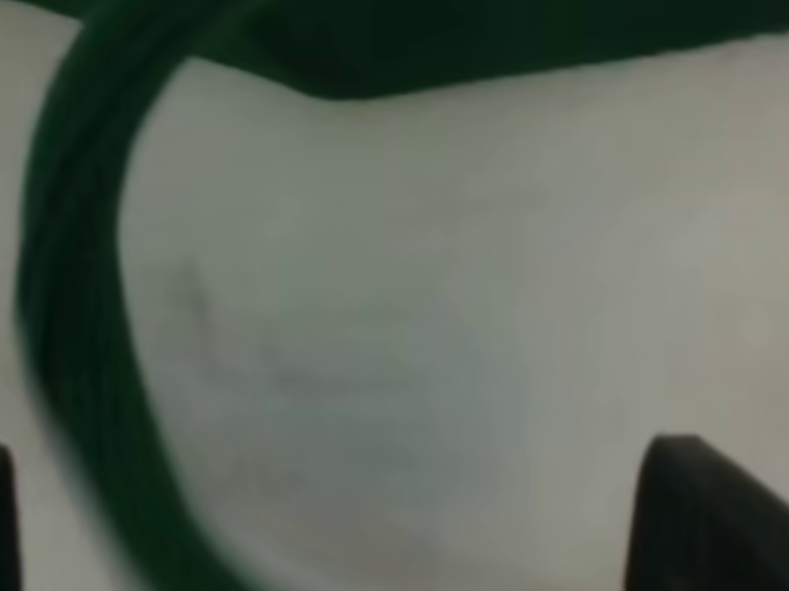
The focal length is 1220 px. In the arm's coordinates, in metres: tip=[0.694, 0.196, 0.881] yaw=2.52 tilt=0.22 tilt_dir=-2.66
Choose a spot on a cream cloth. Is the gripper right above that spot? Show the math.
Cream cloth: at (440, 283)
Spot straight below the gripper: (236, 243)
Gap right in the image ≈ 0.042 m
Gap up in the image ≈ -0.009 m
Image right, in the arm's axes = (cos(yaw), sin(yaw)) = (cos(2.52), sin(2.52)) = (-0.813, 0.582)
Image up, in the arm's axes = (-sin(yaw), cos(yaw)) = (-0.582, -0.813)
Move = gap right × image right + gap up × image up = 0.042 × (-0.813, 0.582) + (-0.009) × (-0.582, -0.813) = (-0.029, 0.032) m
New position = tip + move = (0.694, 0.196) + (-0.029, 0.032) = (0.665, 0.228) m
Distance to move = √((-0.029)² + 0.032²) = 0.043 m
Lined up (within 0.02 m)? 0.043 ≥ 0.02, so no
